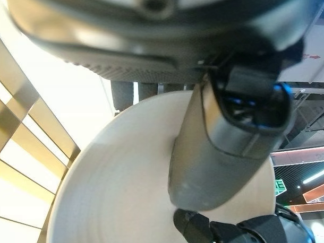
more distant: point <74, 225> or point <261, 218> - Point <261, 218>
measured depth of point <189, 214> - 6in
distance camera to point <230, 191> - 3in
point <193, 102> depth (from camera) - 3in
